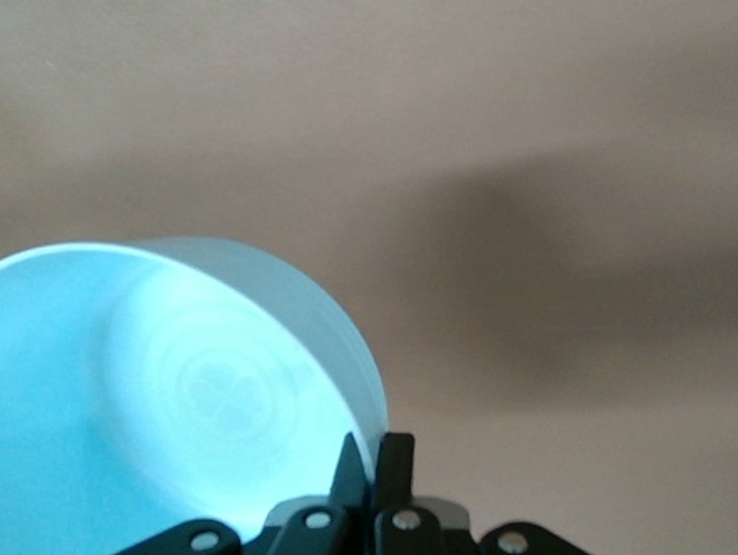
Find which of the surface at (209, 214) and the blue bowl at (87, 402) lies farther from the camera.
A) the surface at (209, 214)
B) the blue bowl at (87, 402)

A)

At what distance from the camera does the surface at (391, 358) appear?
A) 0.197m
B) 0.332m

B)

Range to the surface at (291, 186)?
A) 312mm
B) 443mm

A)

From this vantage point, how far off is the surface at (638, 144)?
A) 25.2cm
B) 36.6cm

A)

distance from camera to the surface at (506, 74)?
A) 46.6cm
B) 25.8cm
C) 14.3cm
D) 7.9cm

B)

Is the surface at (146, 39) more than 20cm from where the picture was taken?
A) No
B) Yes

B)

